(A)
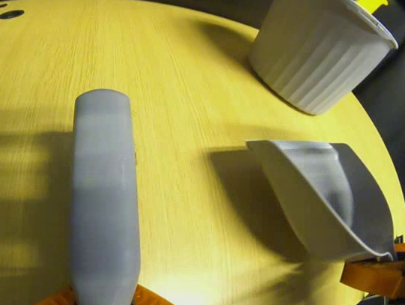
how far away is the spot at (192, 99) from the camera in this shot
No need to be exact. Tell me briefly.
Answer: About 29 cm from the camera.
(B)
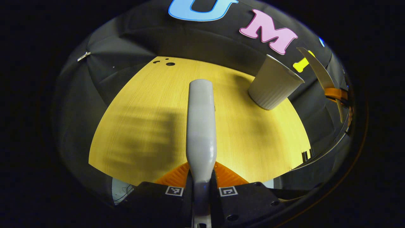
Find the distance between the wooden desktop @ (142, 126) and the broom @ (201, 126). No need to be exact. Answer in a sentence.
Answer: It comes to 22 cm.
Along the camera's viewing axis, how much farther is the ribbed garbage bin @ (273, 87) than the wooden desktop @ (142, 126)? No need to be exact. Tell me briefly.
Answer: Roughly 9 cm farther from the camera.
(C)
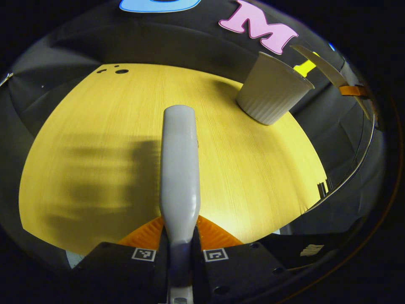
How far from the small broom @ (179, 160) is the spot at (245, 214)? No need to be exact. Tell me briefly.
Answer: 19 cm
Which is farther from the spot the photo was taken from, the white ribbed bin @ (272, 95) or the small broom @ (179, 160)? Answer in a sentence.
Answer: The white ribbed bin is the farther one.
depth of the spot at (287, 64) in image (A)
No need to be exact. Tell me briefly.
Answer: 35 cm.
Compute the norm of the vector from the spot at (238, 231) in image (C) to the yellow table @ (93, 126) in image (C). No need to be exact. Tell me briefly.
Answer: 37 cm or so.
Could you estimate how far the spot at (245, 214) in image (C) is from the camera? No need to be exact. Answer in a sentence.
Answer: Its depth is about 22 cm.
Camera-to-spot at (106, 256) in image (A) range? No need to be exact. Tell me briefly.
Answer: About 9 cm.
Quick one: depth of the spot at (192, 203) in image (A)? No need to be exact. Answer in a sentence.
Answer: I'd estimate 21 cm.
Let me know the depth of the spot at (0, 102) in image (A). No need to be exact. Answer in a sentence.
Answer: I'd estimate 18 cm.
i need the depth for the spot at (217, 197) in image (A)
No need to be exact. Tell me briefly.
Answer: Close to 22 cm.
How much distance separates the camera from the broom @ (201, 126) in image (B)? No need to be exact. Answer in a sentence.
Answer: The broom @ (201, 126) in image (B) sits about 11 cm away.
